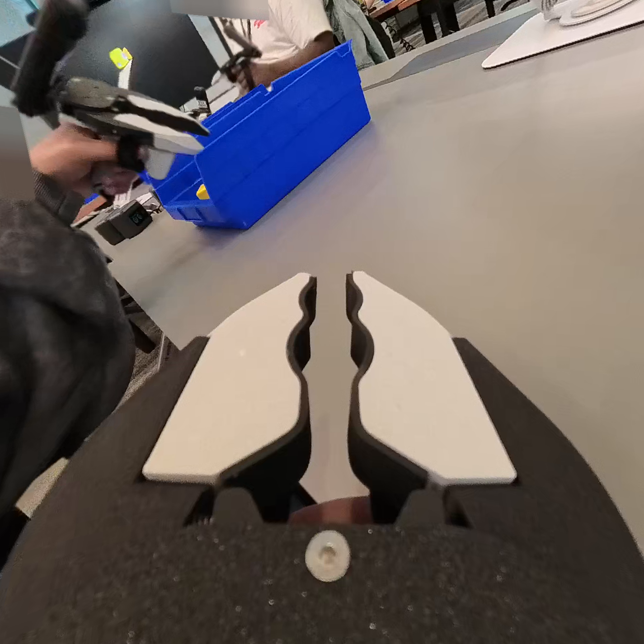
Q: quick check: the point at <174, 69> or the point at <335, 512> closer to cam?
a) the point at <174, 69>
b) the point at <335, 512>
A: b)
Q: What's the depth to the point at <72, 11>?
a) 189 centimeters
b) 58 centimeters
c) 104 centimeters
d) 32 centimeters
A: d)
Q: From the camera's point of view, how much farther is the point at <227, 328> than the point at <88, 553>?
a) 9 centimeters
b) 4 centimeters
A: b)
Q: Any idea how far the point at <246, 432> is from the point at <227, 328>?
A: 3 centimeters
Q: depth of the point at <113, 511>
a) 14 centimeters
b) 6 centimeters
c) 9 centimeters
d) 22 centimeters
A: b)
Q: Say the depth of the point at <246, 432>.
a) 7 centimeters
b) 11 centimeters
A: a)
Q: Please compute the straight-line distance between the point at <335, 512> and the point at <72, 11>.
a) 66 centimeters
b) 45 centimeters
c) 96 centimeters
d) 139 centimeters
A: b)
